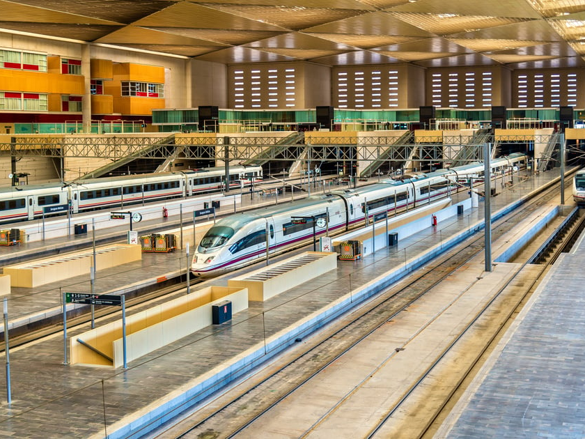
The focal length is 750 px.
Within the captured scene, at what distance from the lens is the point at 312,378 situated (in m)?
17.0

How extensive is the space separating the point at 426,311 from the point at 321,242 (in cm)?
786

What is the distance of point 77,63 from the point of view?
72015 mm

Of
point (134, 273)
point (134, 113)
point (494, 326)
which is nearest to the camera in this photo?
point (494, 326)

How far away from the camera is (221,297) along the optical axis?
75.7 feet

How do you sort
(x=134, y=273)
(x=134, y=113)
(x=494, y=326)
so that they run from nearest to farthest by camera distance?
(x=494, y=326), (x=134, y=273), (x=134, y=113)

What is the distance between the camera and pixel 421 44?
75952 mm

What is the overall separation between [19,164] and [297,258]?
42.7 metres

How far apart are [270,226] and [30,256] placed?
1124 cm

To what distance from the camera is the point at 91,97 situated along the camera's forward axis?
2951 inches

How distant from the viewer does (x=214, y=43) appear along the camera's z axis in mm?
74029

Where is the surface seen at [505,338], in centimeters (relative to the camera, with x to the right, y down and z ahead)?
(537, 299, 1884)

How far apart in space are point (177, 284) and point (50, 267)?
4826 mm

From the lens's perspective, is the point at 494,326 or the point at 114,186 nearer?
the point at 494,326

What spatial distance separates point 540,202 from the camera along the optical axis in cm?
6033

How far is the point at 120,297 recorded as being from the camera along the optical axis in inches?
685

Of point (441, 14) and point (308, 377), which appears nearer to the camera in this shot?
point (308, 377)

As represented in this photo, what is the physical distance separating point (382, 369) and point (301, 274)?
383 inches

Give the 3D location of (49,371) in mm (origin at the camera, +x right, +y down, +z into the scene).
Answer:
(-5492, 3434, 16927)

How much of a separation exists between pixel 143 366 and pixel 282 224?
666 inches

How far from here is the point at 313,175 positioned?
230ft

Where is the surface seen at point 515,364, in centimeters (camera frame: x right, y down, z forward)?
(493, 321, 1653)

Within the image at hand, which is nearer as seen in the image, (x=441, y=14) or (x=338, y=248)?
(x=338, y=248)
